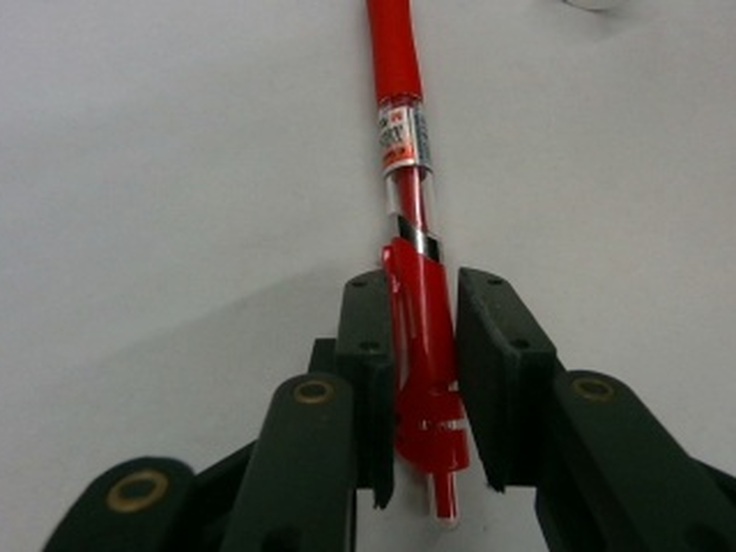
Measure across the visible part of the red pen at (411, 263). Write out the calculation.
Real span ≈ 1.1 cm
Edges: (385, 266), (440, 260)
Span in pixels = sqrt((440 - 385)^2 + (266 - 260)^2) = 55 px
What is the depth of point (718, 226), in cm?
13.7
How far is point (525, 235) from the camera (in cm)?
12.7
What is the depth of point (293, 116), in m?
0.126
